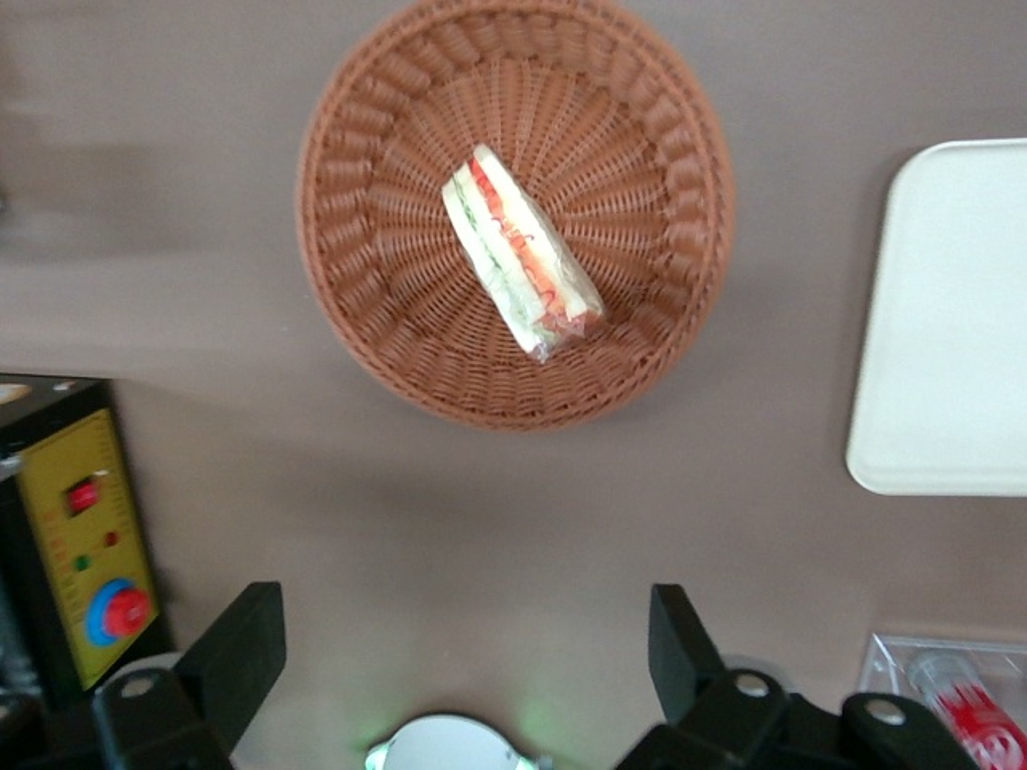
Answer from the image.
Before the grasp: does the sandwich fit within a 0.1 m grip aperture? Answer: Yes.
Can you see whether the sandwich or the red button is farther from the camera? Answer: The red button is further away.
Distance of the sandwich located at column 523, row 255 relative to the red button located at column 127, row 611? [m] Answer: That's roughly 0.495 m.
